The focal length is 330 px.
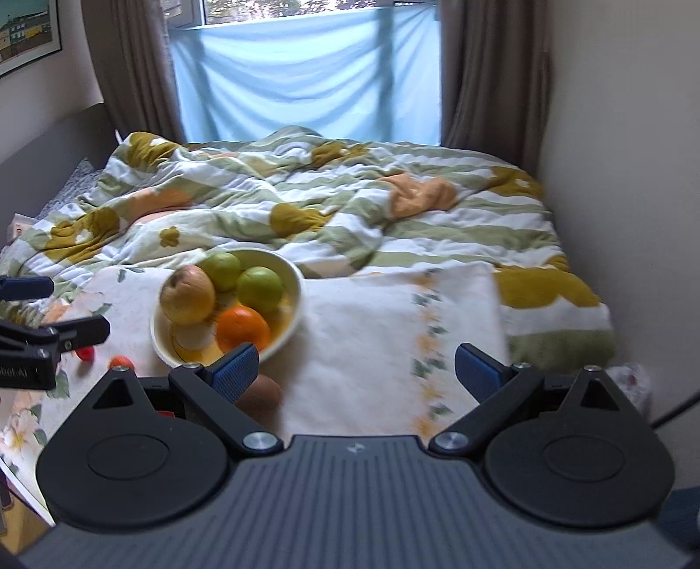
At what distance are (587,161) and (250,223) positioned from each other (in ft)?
3.180

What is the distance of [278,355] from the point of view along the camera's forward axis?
1.085ft

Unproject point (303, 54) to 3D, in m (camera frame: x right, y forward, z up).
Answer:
(-0.224, 1.189, 0.953)

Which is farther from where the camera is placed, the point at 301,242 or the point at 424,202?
the point at 424,202

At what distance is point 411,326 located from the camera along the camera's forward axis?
0.352 metres

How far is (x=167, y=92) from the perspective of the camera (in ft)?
3.798

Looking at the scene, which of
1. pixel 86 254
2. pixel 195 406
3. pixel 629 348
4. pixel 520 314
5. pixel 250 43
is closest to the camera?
pixel 195 406

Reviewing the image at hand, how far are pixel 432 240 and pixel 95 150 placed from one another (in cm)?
160.2

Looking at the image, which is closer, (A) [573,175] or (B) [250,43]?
(A) [573,175]

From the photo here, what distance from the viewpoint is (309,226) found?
2.485 ft

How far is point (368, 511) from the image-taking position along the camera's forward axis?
40 mm

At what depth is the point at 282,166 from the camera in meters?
1.050

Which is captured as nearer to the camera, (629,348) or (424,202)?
(629,348)

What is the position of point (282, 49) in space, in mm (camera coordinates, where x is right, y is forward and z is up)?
(-318, 1180, 984)

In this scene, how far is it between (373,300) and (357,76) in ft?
4.033

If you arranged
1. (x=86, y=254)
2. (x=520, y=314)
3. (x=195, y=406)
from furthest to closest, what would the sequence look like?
(x=86, y=254) > (x=520, y=314) > (x=195, y=406)

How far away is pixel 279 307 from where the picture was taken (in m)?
0.367

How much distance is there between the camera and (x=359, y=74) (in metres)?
1.236

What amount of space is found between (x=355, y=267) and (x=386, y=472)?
25.10 inches

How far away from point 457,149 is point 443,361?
1160 millimetres

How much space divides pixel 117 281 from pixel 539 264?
81.5cm

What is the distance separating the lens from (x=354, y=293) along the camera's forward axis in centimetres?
39.6

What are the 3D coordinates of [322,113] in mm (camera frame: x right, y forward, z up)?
(-147, 1366, 724)
